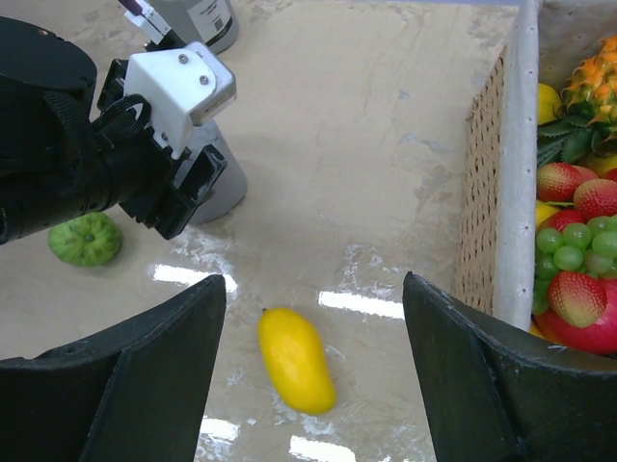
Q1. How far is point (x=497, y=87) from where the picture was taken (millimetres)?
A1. 406

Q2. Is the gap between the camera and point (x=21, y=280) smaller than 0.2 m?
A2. no

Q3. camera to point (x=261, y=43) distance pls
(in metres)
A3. 0.591

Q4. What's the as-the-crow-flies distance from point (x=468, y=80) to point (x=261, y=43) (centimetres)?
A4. 31.7

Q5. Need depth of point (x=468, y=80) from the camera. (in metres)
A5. 0.531

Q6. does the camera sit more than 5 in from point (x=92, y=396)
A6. no

